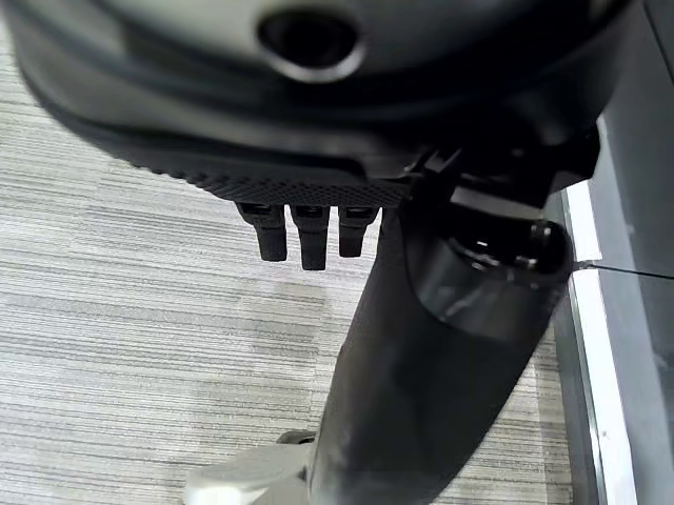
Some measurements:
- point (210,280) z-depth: 23.3 inches
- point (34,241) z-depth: 22.4 inches
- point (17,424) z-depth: 19.1 inches
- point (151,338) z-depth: 21.6 inches
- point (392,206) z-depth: 3.2 inches
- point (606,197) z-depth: 22.0 inches
